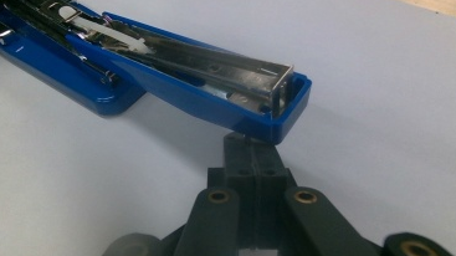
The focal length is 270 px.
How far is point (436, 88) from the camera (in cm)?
14.9
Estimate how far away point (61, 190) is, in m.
0.117
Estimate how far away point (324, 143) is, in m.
0.130
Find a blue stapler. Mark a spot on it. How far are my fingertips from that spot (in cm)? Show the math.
Where the fingertips would meet: pixel (242, 152), depth ≈ 11.2 cm
Blue stapler: pixel (106, 59), depth ≈ 12.2 cm
Ahead = object depth - fingertip depth = 12.2 - 11.2 = 1.0 cm
Right of the fingertips ≈ -6.1 cm
Down from the fingertips ≈ -4.1 cm
Distance = √(ahead² + right² + down²) = √(1.0² + (-6.1)² + (-4.1)²) = 7.4 cm
